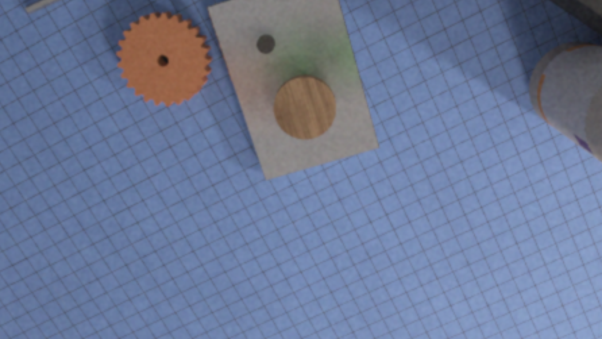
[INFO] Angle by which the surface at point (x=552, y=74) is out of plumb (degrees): 0
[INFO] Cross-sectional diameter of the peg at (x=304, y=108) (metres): 0.032
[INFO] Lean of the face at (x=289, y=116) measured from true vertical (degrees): 90
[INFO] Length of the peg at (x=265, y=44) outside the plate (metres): 0.006
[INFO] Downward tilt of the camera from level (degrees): 73
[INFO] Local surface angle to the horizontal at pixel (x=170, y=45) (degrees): 0
